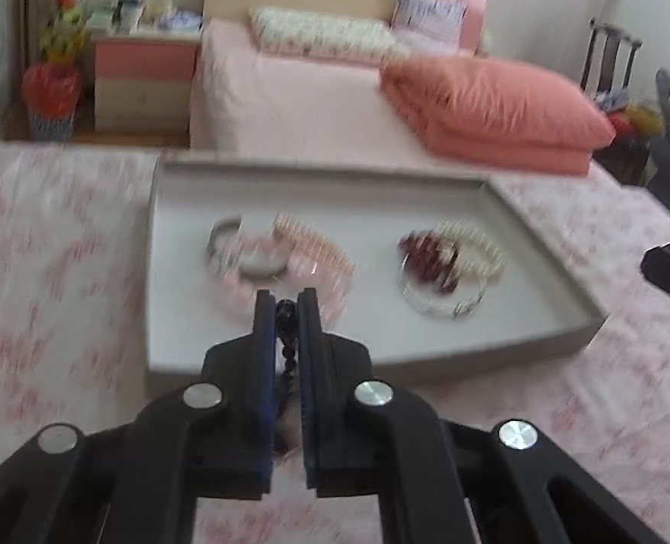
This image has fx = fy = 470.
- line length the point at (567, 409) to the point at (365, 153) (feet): 3.3
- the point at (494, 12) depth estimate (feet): 7.6
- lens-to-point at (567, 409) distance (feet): 1.0
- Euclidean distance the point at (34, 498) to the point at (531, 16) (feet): 10.2
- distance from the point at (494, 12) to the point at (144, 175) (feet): 8.6
